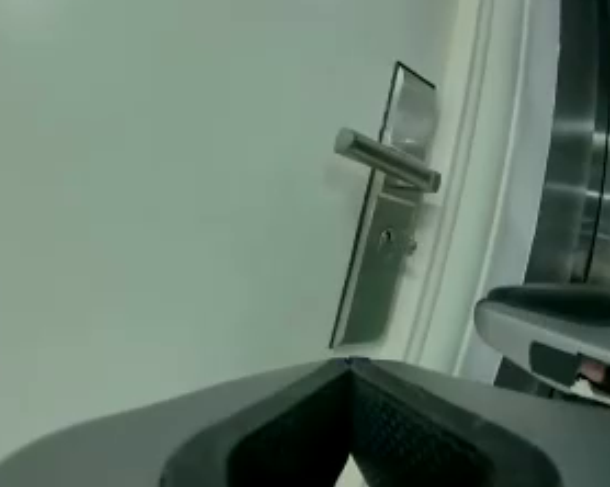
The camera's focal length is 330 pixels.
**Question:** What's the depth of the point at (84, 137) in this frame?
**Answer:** The z-distance from the camera to the point at (84, 137) is 21.4 centimetres.

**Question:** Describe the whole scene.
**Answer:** A pale, greenish-white door fills most of the view, with a silver metal lever and a lock plate near its edge. To the right are a white door frame and a dark, shiny metallic surface. Dark grey gripper parts show along the bottom, and another grey device pokes in at the right.

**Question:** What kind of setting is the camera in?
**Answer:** It is indoors, close to a plain pale door with a white frame.

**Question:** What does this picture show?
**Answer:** It shows a tilted, close view of a pale door with a metal lever and lock plate, seen from above a dark grey gripper.

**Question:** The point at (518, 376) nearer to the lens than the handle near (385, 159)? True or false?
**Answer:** false

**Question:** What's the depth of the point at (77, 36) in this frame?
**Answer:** Measured from the camera, the point at (77, 36) is 19.2 centimetres away.

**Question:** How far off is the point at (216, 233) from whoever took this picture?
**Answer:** Looking through the camera, the point at (216, 233) is about 28.0 centimetres away.

